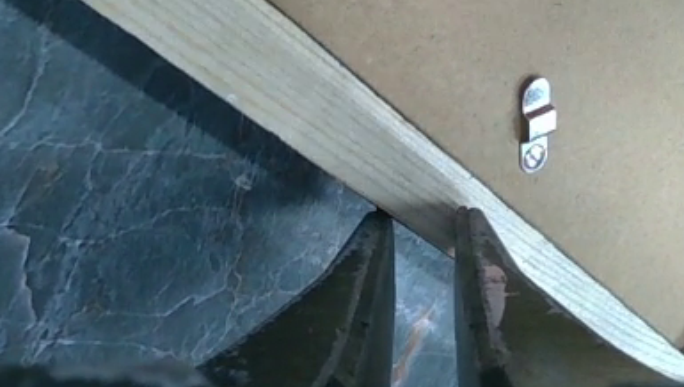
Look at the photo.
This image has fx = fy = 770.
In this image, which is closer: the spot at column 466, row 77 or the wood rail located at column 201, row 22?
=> The wood rail located at column 201, row 22
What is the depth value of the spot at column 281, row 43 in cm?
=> Approximately 11 cm
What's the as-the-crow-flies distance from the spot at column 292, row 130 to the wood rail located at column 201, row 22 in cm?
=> Approximately 2 cm
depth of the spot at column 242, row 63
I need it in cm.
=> Approximately 11 cm
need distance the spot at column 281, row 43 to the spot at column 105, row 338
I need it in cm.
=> Approximately 6 cm
